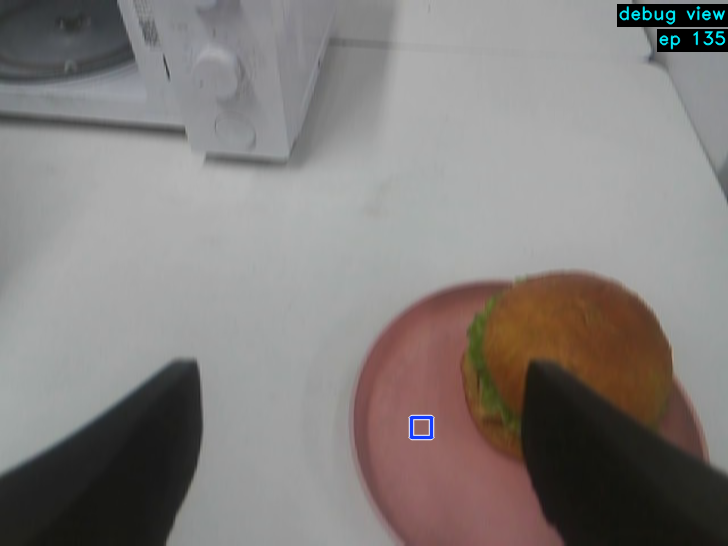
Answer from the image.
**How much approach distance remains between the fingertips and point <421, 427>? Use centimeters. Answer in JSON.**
{"answer_cm": 19.1}

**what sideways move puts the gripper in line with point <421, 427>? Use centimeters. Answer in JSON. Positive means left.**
{"left_cm": -3.9}

